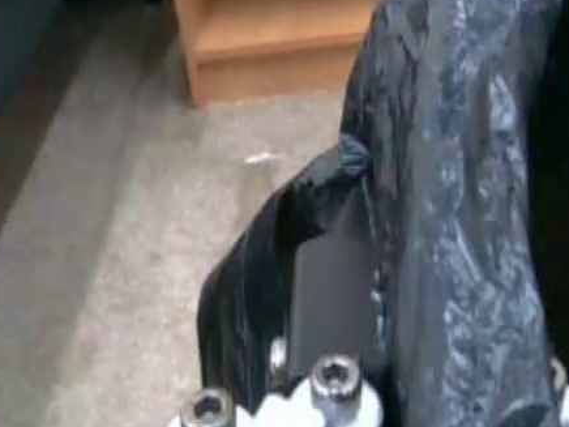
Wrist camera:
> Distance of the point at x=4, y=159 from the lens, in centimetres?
96 cm
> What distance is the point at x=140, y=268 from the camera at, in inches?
30 in
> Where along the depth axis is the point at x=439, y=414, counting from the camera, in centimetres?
9 cm
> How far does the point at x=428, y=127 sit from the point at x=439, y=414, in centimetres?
4 cm
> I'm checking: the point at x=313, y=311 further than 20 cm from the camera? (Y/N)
N
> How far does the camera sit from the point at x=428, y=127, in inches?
4 in
